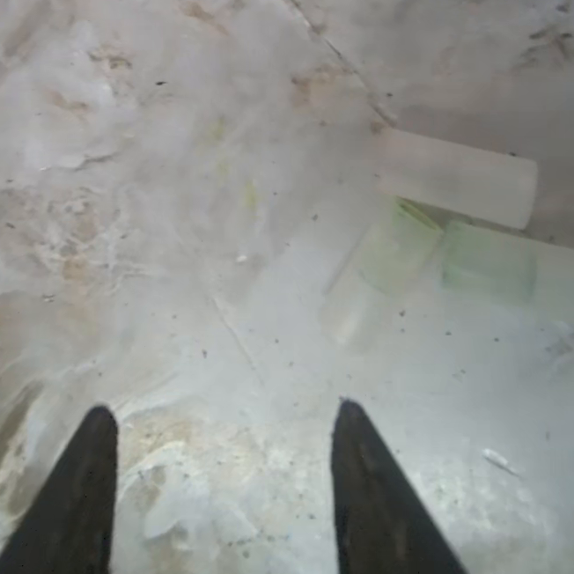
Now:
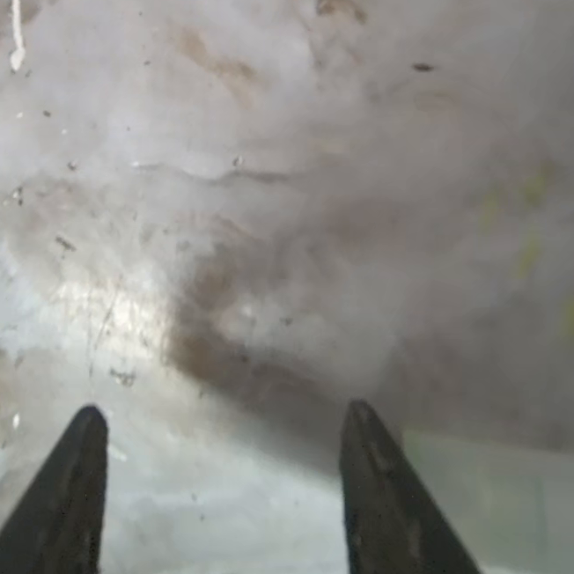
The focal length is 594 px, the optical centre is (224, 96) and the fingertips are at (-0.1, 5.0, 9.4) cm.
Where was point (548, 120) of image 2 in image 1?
[216, 95]
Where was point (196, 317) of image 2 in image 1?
[80, 248]
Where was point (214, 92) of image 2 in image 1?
[71, 121]
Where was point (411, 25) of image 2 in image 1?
[151, 64]
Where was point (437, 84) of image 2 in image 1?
[168, 90]
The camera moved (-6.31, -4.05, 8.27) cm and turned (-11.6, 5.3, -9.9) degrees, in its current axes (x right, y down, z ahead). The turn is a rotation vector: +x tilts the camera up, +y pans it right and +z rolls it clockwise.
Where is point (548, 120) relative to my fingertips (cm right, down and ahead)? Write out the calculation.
In image 1: (216, 95)
Lens distortion: small
Without the rotation = (216, 95) rotated by (11.6, -5.3, 9.9) degrees = (171, -33)
Disparity in x = 171 − 548 = -377 px
Pixels from centre = 171 − 224 = -53 px
Depth = (focal length × move right − pixels from centre × move ahead) / disparity = (594 × (-6.31) − (-53) × 8.27) / (-377) = (-3748.14 − (-438.31)) / (-377) = -3309.83 / (-377) = 8.8 cm
Right of the camera = (x − centre x) × depth / focal length = (548 − 224) × 8.8 / 594 = 4.8 cm
Down from the camera = (y − centre y) × depth / focal length = (120 − 96) × 8.8 / 594 = 0.4 cm
Offset = (right, down, depth) − fingertips = (4.8, 0.4, 8.8) − (-0.1, 5.0, 9.4) = (4.9, -4.6, -0.6) cm
Is that point where the fingertips would close? no
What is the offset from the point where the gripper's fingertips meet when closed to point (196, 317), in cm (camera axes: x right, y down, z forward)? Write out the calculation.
In image 1: (80, 248)
Lens distortion: small
Without the rotation = (80, 248) rotated by (11.6, -5.3, 9.9) degrees = (11, 96)
Disparity in y = 96 − 317 = -221 px
Pixels from centre = 96 − 96 = 0 px
Depth = (focal length × move down − pixels from centre × move ahead) / disparity = (594 × (-4.05) − 0 × 8.27) / (-221) = (-2405.7 − 0) / (-221) = -2405.7 / (-221) = 10.9 cm
Right of the camera ≈ -0.5 cm
Down from the camera ≈ 3.8 cm
Offset = (right, down, depth) − fingertips = (-0.5, 3.8, 10.9) − (-0.1, 5.0, 9.4) = (-0.4, -1.2, 1.5) cm
Is that point where the fingertips would close? no
